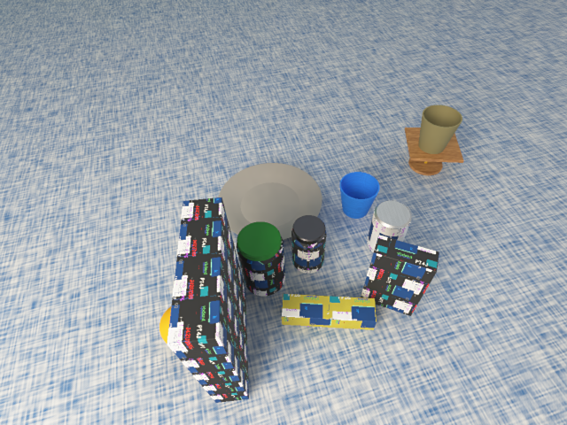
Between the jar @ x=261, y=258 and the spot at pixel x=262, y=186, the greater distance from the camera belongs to the spot at pixel x=262, y=186.
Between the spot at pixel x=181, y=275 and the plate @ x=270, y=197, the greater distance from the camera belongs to the plate @ x=270, y=197.
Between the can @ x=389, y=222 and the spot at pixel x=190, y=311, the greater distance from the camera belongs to the can @ x=389, y=222.
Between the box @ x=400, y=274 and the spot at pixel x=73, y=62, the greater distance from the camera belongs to the spot at pixel x=73, y=62.
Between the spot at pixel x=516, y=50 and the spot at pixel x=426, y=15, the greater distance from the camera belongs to the spot at pixel x=426, y=15.
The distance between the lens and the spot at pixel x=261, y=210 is 86.7 cm.
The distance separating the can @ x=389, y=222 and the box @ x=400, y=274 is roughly 13.0 cm.
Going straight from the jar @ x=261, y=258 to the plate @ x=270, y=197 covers 30.2 cm.
